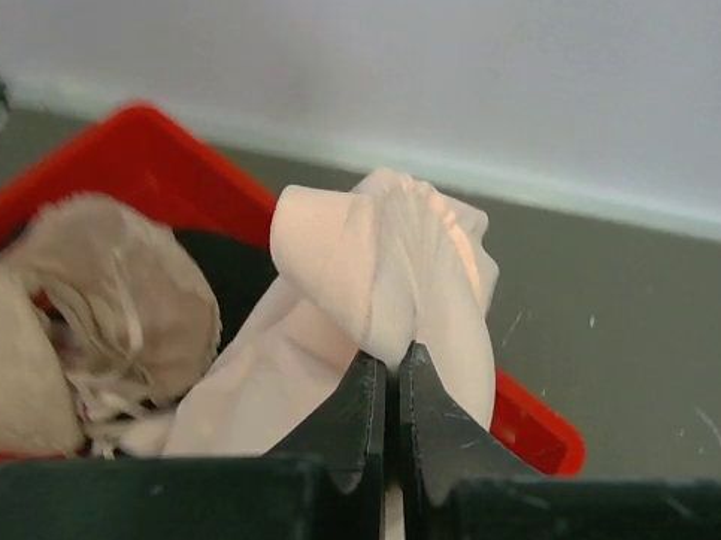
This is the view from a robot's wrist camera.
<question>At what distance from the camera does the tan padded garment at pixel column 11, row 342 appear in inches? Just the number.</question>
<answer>14.1</answer>
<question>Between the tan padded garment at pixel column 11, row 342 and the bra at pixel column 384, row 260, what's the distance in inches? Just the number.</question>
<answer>12.2</answer>
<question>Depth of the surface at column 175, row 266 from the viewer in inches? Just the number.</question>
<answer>13.2</answer>
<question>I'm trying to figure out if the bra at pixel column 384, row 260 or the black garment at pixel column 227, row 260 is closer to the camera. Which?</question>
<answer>bra</answer>
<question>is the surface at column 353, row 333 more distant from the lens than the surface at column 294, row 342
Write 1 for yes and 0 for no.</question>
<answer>0</answer>
